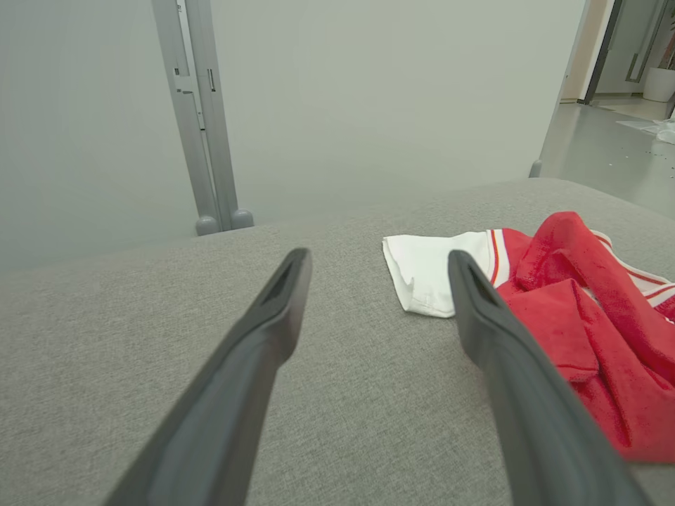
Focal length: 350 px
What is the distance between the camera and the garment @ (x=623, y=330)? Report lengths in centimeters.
The camera is separated from the garment @ (x=623, y=330) by 20 centimeters.
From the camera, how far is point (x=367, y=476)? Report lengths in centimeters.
In camera coordinates, point (x=367, y=476) has a depth of 17 centimeters.
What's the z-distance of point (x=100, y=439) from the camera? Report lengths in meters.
From the viewpoint of this photo, point (x=100, y=439) is 0.19 meters away.
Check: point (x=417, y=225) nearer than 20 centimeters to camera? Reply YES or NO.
NO
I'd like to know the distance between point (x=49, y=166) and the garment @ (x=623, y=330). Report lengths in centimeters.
A string stretched from point (x=49, y=166) to the garment @ (x=623, y=330) would measure 72 centimeters.
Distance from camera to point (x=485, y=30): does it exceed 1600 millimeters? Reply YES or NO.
NO
